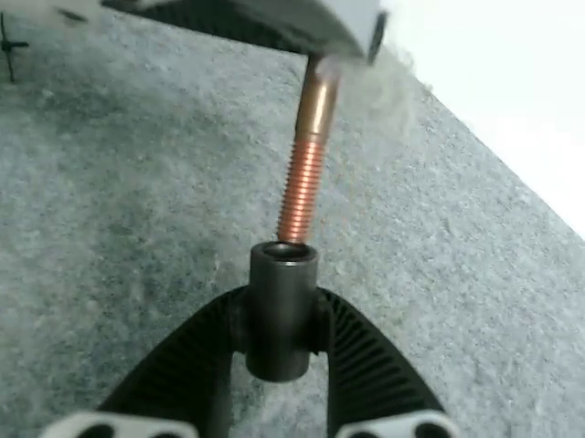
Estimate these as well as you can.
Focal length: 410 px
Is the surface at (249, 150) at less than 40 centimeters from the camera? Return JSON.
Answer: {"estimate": true}
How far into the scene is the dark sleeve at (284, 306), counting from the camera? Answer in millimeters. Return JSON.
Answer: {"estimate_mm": 108}
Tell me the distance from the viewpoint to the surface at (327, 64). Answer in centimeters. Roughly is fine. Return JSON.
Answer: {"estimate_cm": 11}
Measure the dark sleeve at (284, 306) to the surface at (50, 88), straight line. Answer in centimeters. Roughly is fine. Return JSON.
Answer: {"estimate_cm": 22}
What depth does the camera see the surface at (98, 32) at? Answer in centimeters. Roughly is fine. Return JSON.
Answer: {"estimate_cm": 29}
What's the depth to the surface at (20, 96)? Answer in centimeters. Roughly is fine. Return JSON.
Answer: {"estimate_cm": 23}
